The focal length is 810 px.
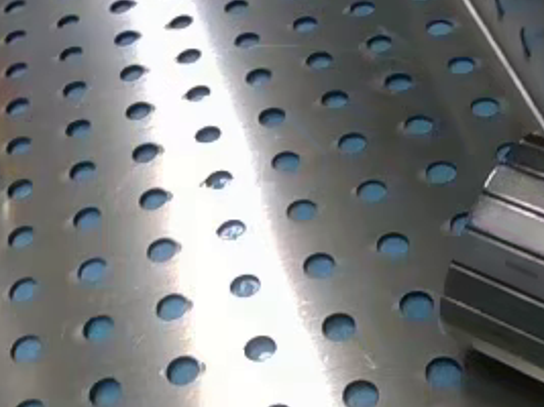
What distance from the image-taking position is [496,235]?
4.57 inches

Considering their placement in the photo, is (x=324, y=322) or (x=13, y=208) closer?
(x=324, y=322)

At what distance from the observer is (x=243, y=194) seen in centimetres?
16.5

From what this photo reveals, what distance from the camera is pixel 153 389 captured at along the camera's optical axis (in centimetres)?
13.7

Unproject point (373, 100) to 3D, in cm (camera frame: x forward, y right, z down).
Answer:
(17.7, 2.2, -2.2)

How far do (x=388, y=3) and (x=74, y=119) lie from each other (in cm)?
7.8

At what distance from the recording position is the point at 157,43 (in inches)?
7.99

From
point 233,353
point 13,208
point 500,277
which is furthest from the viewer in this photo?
point 13,208

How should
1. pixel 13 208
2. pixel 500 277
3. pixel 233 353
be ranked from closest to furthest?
1. pixel 500 277
2. pixel 233 353
3. pixel 13 208

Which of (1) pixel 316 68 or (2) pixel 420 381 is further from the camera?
(1) pixel 316 68

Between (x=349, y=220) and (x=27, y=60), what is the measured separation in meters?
0.10

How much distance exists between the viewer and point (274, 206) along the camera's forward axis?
16.1 centimetres

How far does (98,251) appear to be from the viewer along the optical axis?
6.35 inches

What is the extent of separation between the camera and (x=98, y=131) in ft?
0.61

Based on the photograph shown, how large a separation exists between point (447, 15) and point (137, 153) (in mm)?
78

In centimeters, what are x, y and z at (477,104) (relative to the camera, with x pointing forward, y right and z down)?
(17.3, 4.3, -2.0)

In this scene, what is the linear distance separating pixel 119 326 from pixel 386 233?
0.173 ft

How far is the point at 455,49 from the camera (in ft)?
0.60

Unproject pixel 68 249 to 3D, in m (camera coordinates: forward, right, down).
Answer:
(0.163, -0.041, 0.009)

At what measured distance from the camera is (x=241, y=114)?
0.18m

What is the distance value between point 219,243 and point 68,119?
0.06 meters

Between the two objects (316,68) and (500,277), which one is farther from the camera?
(316,68)
